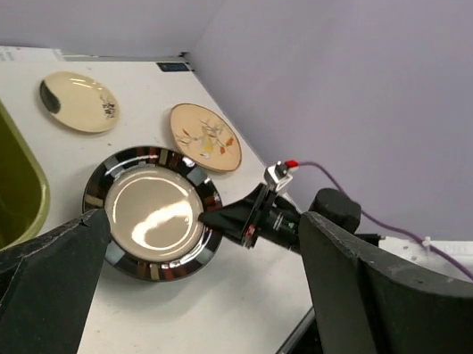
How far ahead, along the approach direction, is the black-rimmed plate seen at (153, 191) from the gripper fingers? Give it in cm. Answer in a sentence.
The approach depth from the fingertips to the black-rimmed plate seen at (153, 191) is about 25.9 cm.
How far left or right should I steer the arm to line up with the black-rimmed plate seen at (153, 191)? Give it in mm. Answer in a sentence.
The lateral shift required before the jaws line up with the black-rimmed plate seen at (153, 191) is 95 mm to the left.
